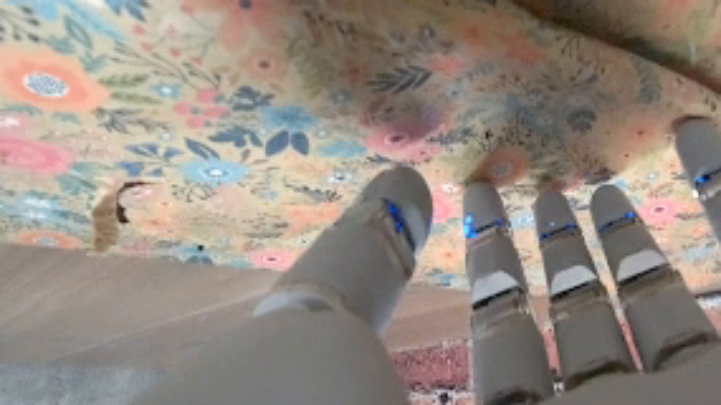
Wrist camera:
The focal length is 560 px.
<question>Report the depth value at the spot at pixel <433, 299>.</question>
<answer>54 centimetres from the camera.</answer>
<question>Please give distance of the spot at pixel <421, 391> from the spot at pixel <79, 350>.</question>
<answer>It's about 44 centimetres.</answer>
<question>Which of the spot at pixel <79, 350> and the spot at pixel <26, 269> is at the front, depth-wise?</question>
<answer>The spot at pixel <26, 269> is the nearer one.</answer>
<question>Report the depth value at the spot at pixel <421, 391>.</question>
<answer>81 centimetres, roughly.</answer>
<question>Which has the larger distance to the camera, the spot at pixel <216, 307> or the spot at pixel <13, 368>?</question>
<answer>The farther one is the spot at pixel <13, 368>.</answer>
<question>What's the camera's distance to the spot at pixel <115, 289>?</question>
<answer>The spot at pixel <115, 289> sits about 52 centimetres away.</answer>
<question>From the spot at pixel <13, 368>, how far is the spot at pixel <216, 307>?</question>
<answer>Best guess: 48 centimetres.</answer>
